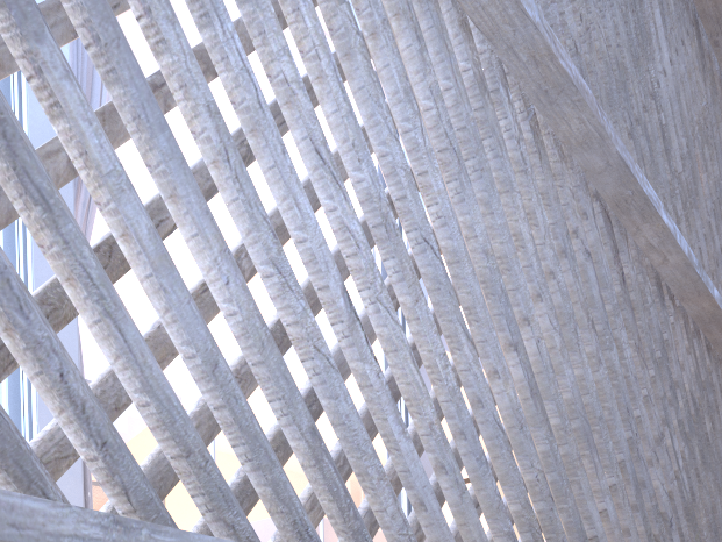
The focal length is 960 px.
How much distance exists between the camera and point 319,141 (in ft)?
3.68

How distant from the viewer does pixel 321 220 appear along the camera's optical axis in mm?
6271

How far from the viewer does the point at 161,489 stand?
85cm

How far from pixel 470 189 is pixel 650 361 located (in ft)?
2.76

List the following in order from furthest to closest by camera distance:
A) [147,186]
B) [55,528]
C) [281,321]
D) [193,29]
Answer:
[147,186], [193,29], [281,321], [55,528]

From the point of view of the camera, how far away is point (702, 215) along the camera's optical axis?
269cm

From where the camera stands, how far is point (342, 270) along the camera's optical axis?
121 cm

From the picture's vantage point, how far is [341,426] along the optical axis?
1039 mm

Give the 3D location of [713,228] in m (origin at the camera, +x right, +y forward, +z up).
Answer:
(0.91, 2.77, 0.10)

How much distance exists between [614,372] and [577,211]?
0.94 feet

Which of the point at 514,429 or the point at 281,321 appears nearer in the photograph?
the point at 281,321

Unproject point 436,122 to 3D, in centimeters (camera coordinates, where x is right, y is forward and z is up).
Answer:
(9, 141, 17)

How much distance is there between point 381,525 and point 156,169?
0.42 meters

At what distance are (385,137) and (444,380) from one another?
10.6 inches

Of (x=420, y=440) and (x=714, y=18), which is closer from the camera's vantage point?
(x=420, y=440)

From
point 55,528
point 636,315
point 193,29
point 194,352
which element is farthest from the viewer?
point 193,29

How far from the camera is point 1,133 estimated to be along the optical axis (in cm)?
76

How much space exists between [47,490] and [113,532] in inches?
3.8

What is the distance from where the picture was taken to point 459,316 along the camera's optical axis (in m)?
1.32

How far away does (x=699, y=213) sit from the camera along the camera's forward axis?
8.60ft

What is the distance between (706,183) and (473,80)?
1.41 meters

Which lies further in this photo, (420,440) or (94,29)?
(420,440)

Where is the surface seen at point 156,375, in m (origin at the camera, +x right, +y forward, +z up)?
(-0.16, 0.80, -0.07)
